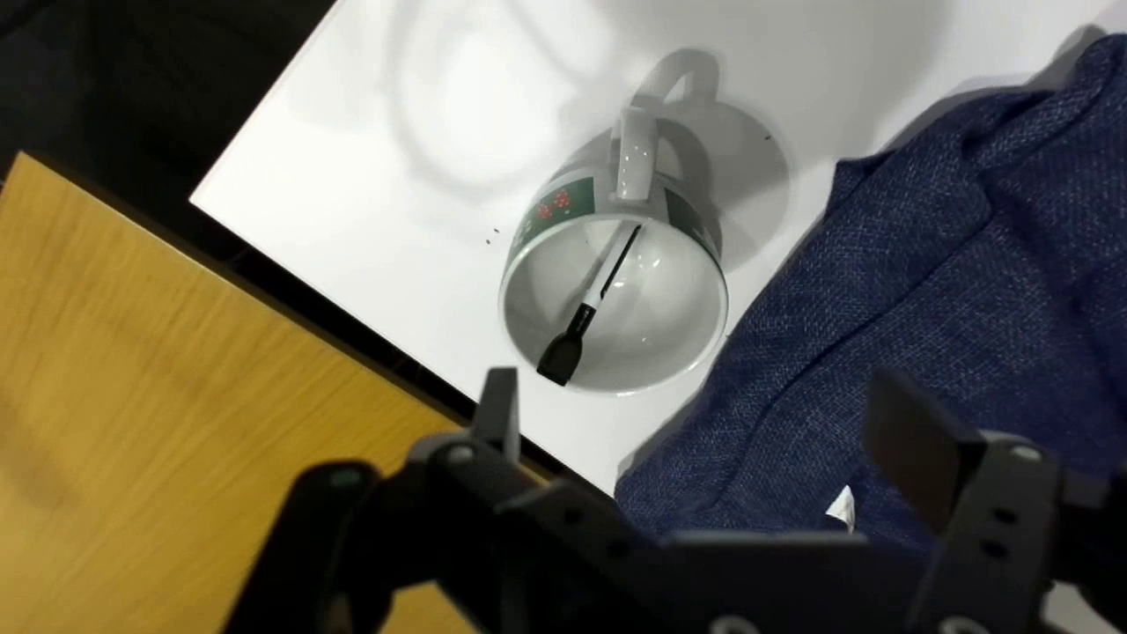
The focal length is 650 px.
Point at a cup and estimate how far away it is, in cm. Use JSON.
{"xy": [655, 331], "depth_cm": 38.3}
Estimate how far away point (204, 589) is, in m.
0.662
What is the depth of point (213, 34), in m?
1.093
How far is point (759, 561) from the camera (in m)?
0.091
